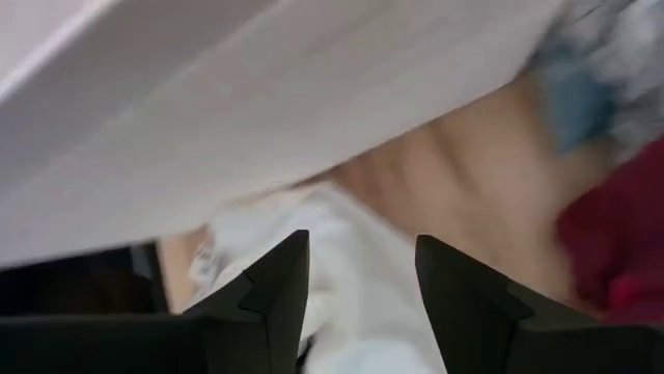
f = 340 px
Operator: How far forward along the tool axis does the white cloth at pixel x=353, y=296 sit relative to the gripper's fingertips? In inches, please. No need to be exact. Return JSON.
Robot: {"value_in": 4}
